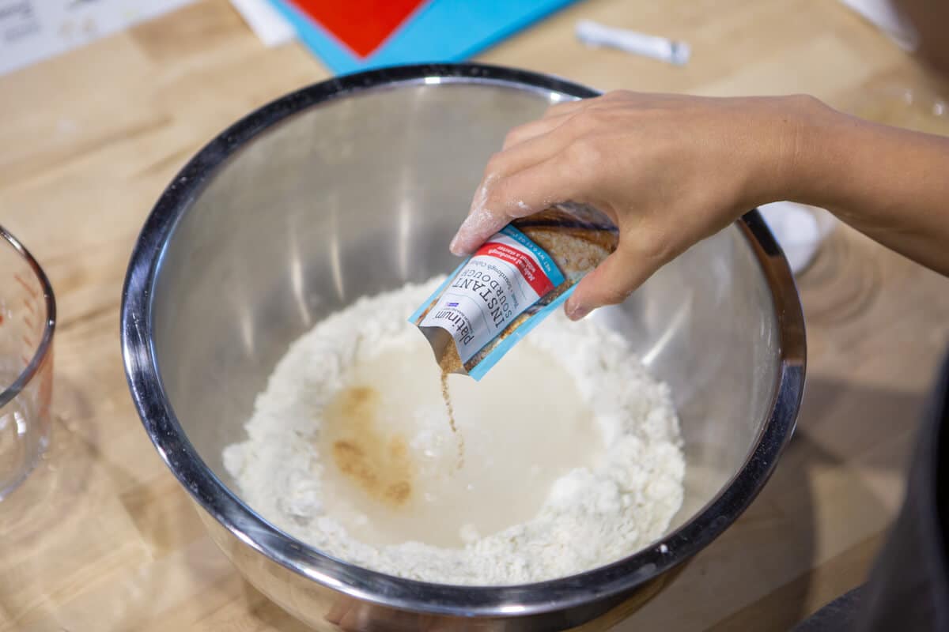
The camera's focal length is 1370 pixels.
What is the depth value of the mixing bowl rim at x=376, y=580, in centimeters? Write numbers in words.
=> Fifty-six centimetres
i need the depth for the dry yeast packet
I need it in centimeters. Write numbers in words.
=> Sixty-four centimetres
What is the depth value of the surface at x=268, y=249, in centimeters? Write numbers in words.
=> Seventy-seven centimetres
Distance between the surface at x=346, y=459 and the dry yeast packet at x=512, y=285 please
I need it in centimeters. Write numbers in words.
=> Sixteen centimetres
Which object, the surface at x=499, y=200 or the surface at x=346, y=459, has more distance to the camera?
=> The surface at x=346, y=459
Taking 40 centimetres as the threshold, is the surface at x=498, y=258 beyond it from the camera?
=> Yes
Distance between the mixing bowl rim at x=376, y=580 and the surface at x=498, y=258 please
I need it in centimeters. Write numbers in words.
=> Seventeen centimetres
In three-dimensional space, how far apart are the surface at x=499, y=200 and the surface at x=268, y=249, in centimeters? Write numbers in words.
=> Nineteen centimetres
